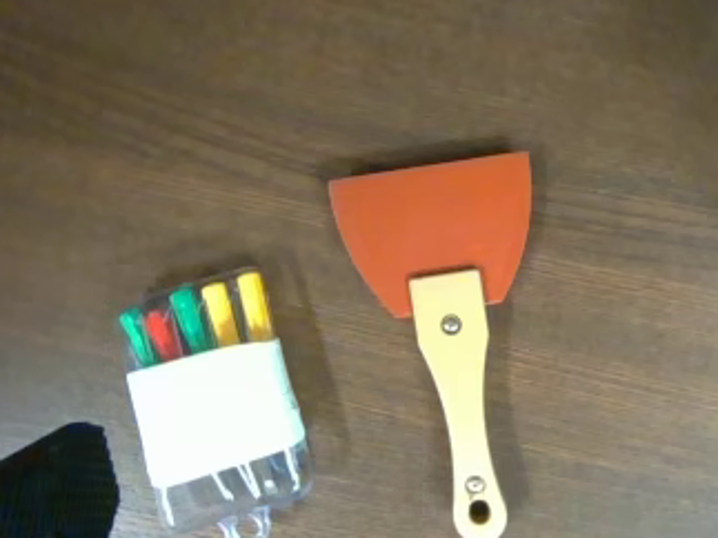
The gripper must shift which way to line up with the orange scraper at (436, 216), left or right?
Left
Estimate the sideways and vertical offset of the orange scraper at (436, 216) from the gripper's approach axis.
0.011 m to the left, 0.088 m down
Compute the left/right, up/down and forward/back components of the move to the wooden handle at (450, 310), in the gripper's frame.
0.005 m to the left, 0.124 m down, 0.216 m forward
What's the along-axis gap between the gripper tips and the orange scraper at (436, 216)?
0.241 m
